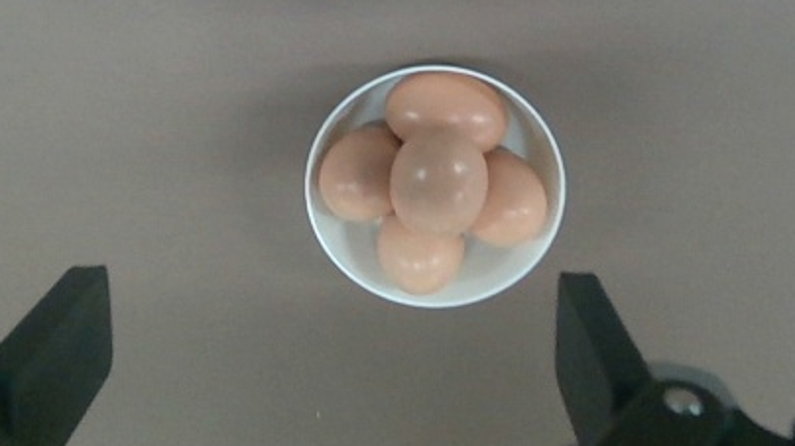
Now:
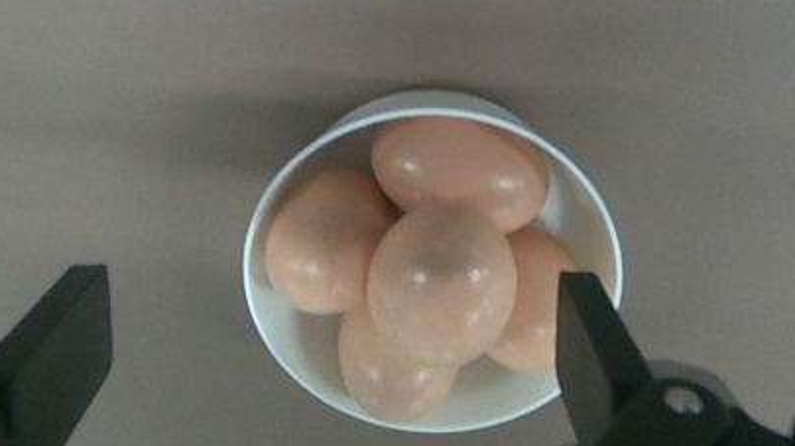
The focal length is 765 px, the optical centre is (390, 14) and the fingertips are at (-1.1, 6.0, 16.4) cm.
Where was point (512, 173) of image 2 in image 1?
[483, 113]
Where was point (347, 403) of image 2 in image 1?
[388, 289]
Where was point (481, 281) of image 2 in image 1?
[462, 173]
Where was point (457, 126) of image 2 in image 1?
[444, 82]
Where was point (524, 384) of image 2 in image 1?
[512, 260]
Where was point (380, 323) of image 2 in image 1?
[403, 218]
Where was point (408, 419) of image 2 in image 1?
[432, 291]
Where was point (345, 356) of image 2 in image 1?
[383, 253]
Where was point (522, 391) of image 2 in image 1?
[511, 265]
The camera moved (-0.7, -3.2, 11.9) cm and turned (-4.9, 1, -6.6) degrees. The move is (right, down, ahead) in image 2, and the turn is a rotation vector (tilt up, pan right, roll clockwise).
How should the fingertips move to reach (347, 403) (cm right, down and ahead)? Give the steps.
Match in image 1: (388, 289)
Lens distortion: small
Corrected for the turn = (388, 289) rotated by (4.9, -1, 6.6) degrees = (348, 215)
Disparity in y = 215 - 403 = -188 px
Pixels from centre = 215 - 14 = 201 px
Depth = (focal length × move down - pixels from centre × move ahead) / disparity = (765 × (-3.2) - 201 × 11.9) / (-188) = (-2448 - 2391.9) / (-188) = -4839.9 / (-188) = 25.7 cm
Right of the camera = (x - centre x) × depth / focal length = (347 - 390) × 25.7 / 765 = -1.4 cm
Down from the camera = (y - centre y) × depth / focal length = (403 - 14) × 25.7 / 765 = 13.1 cm
Offset = (right, down, depth) - fingertips = (-1.4, 13.1, 25.7) - (-1.1, 6.0, 16.4) = (-0.3, 7.1, 9.3) cm
Would closing now pinch that exact spot? no
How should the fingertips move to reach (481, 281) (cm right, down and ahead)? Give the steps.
Match in image 1: (462, 173)
Lens distortion: small
Corrected for the turn = (462, 173) rotated by (4.9, -1, 6.6) degrees = (433, 112)
Disparity in y = 112 - 281 = -169 px
Pixels from centre = 112 - 14 = 98 px
Depth = (focal length × move down - pixels from centre × move ahead) / disparity = (765 × (-3.2) - 98 × 11.9) / (-169) = (-2448 - 1166.2) / (-169) = -3614.2 / (-169) = 21.4 cm
Right of the camera = (x - centre x) × depth / focal length = (481 - 390) × 21.4 / 765 = 2.5 cm
Down from the camera = (y - centre y) × depth / focal length = (281 - 14) × 21.4 / 765 = 7.5 cm
Offset = (right, down, depth) - fingertips = (2.5, 7.5, 21.4) - (-1.1, 6.0, 16.4) = (3.6, 1.5, 5.0) cm
Would closing now pinch that exact spot? no
